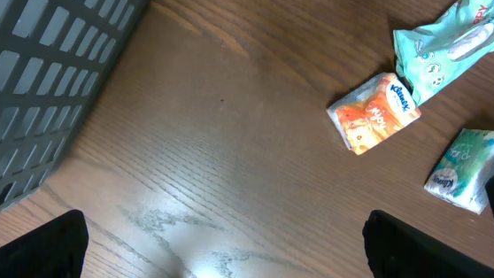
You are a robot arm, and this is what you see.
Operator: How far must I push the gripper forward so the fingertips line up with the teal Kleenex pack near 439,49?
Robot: Approx. 19.9 centimetres.
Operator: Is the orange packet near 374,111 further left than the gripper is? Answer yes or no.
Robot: No
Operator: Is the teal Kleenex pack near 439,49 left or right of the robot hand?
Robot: Right, that's it.
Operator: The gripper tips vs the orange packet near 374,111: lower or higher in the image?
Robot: In the image, the gripper tips appear lower than the orange packet near 374,111.
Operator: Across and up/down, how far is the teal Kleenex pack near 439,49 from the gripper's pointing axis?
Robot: Move the gripper 20.2 centimetres right and 2.0 centimetres up.
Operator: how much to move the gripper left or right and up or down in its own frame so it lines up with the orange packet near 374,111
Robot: In gripper coordinates, pointing the fingers straight at the orange packet near 374,111 calls for a shift of 14.5 centimetres right and 3.5 centimetres down.
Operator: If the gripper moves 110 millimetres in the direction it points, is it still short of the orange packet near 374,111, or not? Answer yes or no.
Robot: Yes
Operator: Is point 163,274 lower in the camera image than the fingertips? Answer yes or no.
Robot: Yes.
